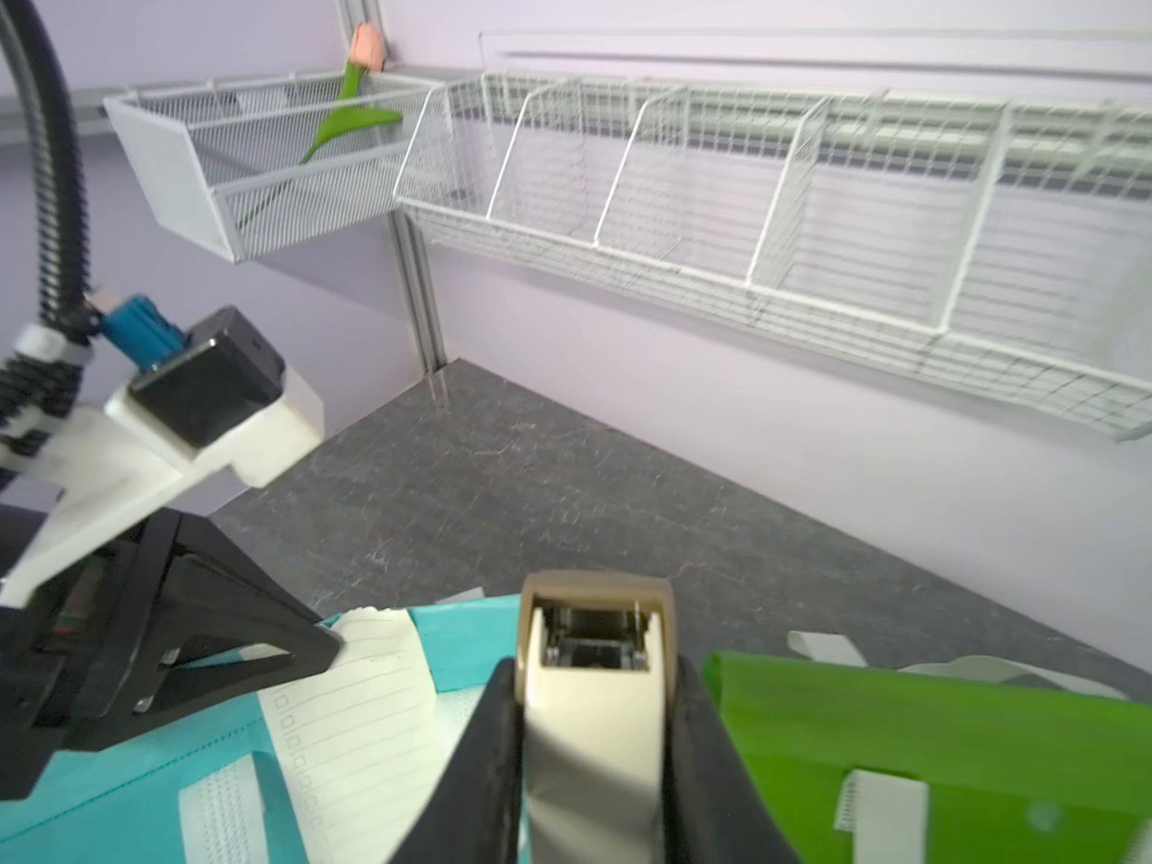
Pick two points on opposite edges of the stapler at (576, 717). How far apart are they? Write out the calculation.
True span ≈ 2.4 cm
Edges: (521, 717), (672, 717)
Apparent span = 672 - 521 = 151 px
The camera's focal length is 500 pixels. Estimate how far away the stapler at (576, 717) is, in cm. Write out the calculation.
Depth = focal length × true span / apparent span = 500 × 2.4 / 151 = 7.9 cm
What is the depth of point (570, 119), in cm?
50.3
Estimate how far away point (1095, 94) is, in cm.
31.2
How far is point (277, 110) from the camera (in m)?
0.528
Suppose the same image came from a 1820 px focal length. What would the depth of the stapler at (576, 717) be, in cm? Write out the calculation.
Depth = focal length × true span / apparent span = 1820 × 2.4 / 151 = 28.9 cm
